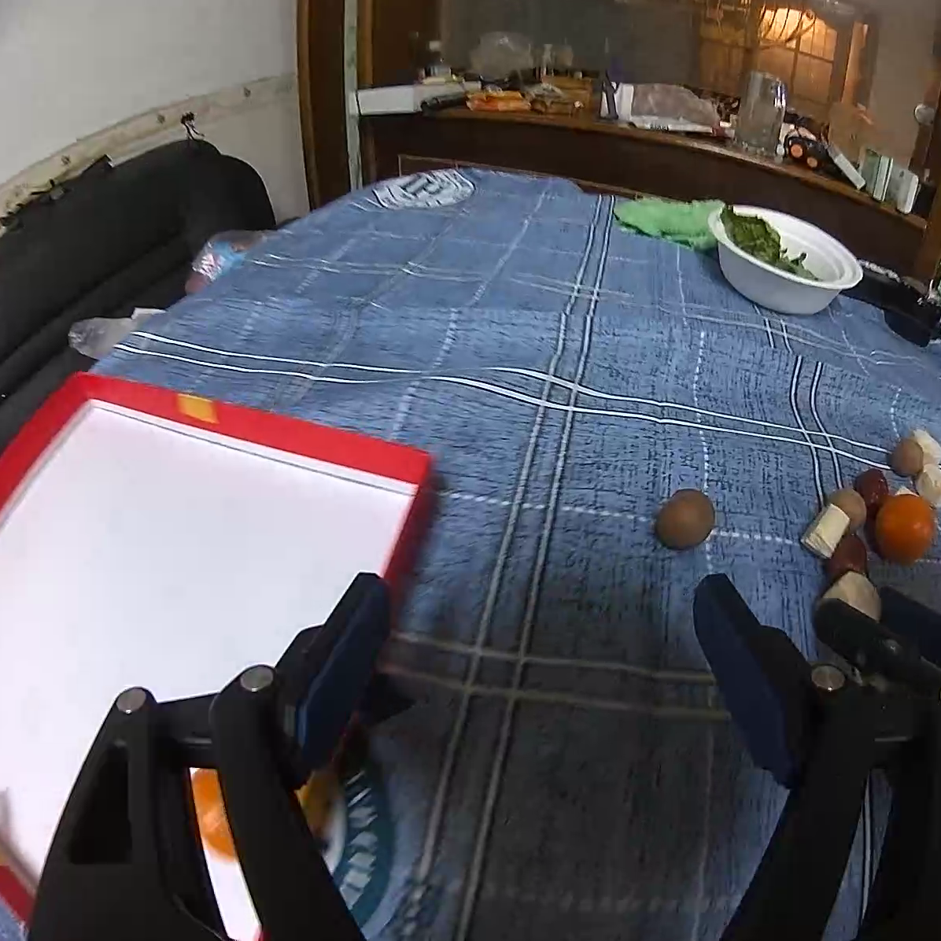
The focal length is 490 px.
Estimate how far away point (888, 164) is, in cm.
50.8
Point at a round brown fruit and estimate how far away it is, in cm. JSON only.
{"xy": [685, 520], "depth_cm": 18.8}
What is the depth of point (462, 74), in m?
0.910
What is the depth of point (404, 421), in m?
0.239
